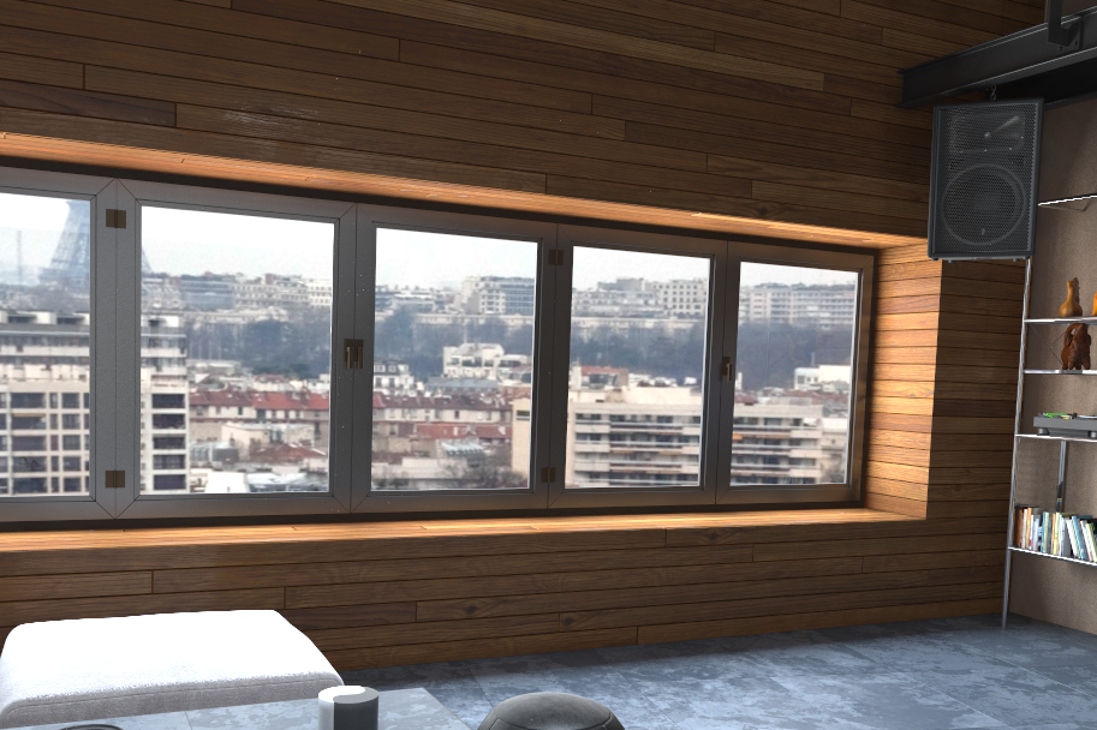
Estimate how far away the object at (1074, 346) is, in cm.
521.6
